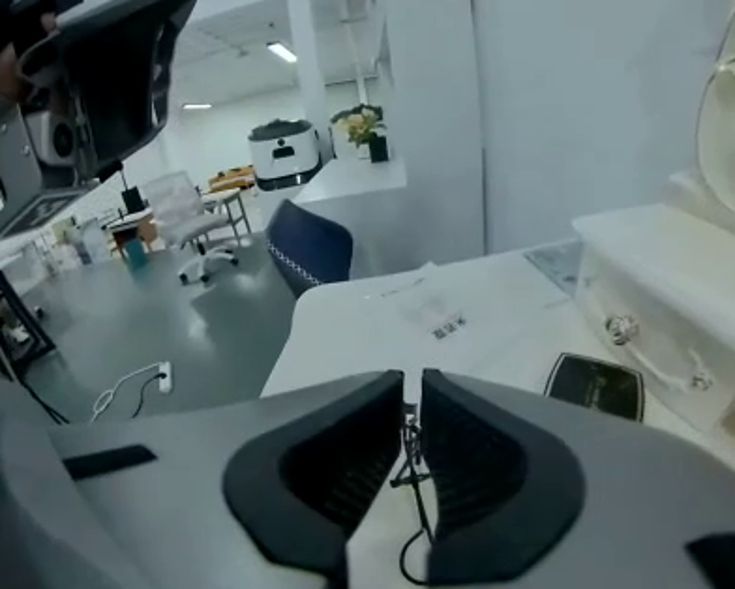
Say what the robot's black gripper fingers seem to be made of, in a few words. Black plastic or rubber
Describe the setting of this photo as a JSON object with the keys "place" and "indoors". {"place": "office or lab room", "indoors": true}
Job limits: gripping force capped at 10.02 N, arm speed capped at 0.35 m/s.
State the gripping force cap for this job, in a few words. 10.02 N
What's the camera's distance to the spot seen at [621, 325]? [inches] Number only. 6.2
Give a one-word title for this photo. Workspace
how far between the surface at [302, 242] and the surface at [295, 241]
[inches] Number only. 0.9
